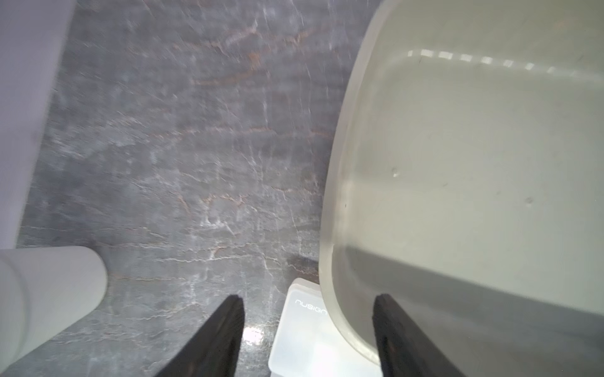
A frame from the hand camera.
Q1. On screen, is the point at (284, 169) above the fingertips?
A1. yes

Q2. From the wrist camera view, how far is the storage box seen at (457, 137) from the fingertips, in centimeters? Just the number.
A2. 19.5

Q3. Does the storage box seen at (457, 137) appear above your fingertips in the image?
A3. yes

